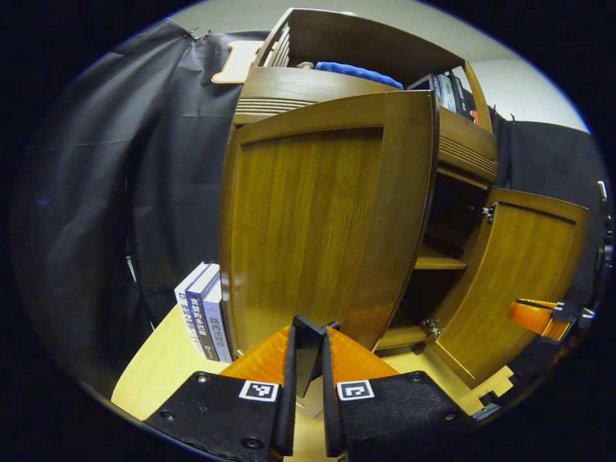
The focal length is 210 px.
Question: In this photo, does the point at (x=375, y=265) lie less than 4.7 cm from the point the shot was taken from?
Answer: No.

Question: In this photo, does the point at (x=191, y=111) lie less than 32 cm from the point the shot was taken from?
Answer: No.

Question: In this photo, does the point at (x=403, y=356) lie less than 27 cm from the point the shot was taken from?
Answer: No.

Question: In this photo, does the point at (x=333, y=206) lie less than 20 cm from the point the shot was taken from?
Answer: Yes.

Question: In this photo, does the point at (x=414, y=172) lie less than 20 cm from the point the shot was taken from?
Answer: Yes.

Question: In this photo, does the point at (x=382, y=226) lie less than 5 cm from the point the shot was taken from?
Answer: No.

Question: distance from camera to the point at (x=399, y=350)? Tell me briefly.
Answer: Roughly 48.9 cm.

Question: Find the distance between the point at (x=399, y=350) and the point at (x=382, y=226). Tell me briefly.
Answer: Just about 61.7 cm.

